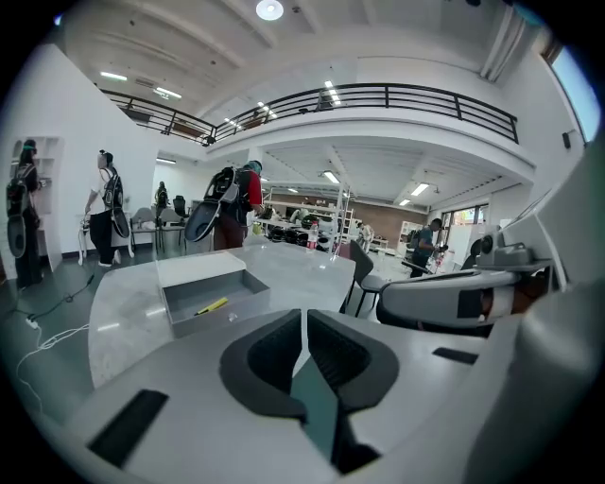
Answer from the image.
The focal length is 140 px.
Does the spot at pixel (345, 143) sit beyond the 1.1 m mark from the camera? yep
What distance separates the spot at pixel (236, 307) from the camera? Roughly is fine. 0.3 m
Estimate the real-world distance between the spot at pixel (345, 143) and the spot at pixel (226, 130). Roughly is fine. 3.7 m
I'd like the distance from the camera to the spot at pixel (176, 308). Roughly is fine. 0.3 m
Determine the distance from the spot at pixel (240, 280) to the spot at pixel (401, 160). Roughly is fine. 3.7 m
What's the depth to the spot at pixel (259, 131)? Roughly is fine. 2.5 m
